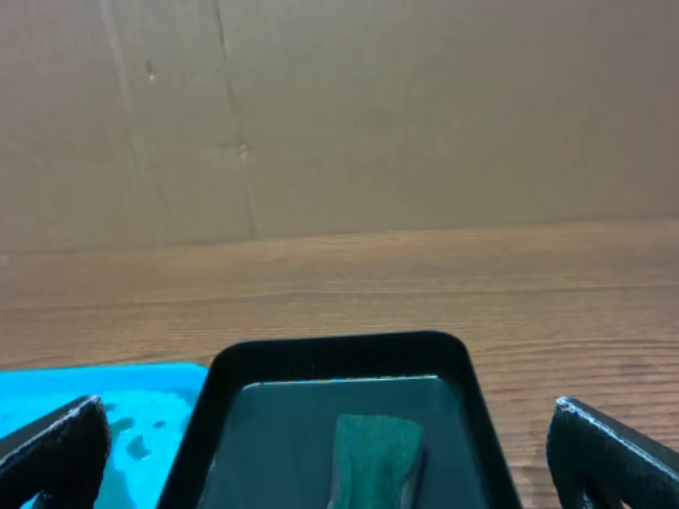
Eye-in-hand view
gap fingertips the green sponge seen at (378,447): 21.2 cm
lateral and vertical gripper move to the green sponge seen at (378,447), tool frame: 3.2 cm to the right and 15.8 cm down
